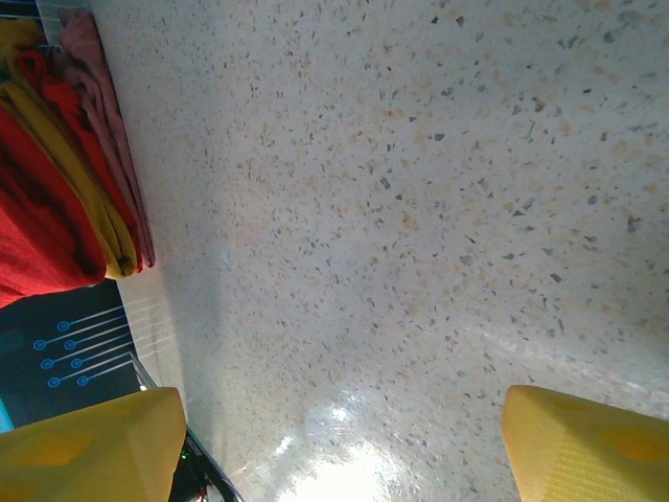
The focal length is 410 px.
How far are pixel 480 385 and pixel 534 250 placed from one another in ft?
0.176

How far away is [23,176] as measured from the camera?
339 mm

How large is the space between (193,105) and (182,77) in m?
0.020

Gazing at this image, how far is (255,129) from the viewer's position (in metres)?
0.204

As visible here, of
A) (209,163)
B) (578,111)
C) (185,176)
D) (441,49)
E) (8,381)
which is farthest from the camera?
(8,381)

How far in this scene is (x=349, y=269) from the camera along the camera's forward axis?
0.177 m

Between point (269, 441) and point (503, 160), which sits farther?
point (269, 441)

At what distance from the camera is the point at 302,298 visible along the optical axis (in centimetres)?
21.5

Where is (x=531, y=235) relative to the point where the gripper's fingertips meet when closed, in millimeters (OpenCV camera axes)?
(52, -40, 17)

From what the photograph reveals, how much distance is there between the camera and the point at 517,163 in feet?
0.355

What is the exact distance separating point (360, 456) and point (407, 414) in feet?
0.193

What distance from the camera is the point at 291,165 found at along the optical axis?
19.0 centimetres

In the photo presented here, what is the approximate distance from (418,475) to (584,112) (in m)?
0.158

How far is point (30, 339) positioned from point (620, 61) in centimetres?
81.1

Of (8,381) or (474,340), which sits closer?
(474,340)

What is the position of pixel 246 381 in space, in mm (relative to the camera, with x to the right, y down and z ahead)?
(-70, 98, 318)

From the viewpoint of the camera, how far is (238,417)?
1.177 ft

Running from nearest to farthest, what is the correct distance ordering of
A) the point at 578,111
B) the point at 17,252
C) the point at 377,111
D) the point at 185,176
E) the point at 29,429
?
the point at 29,429 < the point at 578,111 < the point at 377,111 < the point at 185,176 < the point at 17,252

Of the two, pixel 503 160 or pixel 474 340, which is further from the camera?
pixel 474 340

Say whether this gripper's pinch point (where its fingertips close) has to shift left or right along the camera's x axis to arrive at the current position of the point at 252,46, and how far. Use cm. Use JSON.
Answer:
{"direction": "left", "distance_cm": 4.0}

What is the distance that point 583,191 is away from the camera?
3.84 inches

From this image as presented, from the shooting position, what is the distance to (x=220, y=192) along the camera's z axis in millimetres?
258

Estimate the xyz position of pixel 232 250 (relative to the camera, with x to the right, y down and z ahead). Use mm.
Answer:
(-68, -3, 268)

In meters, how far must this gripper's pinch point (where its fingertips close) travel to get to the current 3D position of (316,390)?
0.146

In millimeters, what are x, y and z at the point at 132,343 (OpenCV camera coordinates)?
(-379, 164, 756)

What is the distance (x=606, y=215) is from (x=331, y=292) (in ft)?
0.394

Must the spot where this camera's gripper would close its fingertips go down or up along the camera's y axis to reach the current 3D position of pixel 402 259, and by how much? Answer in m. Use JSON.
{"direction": "up", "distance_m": 0.033}
